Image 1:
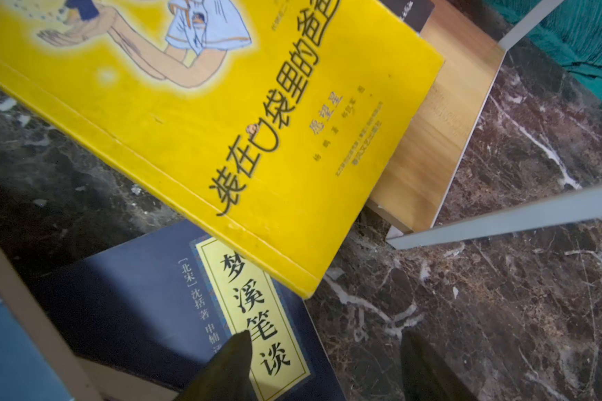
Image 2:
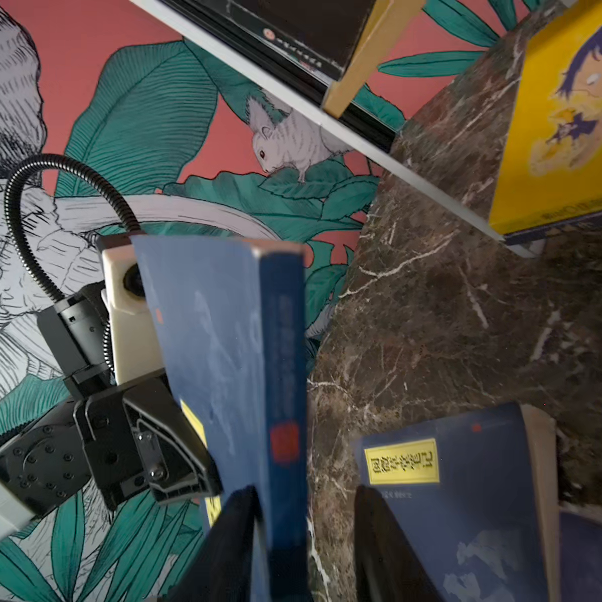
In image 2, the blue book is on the right.
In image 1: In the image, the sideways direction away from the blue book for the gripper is right.
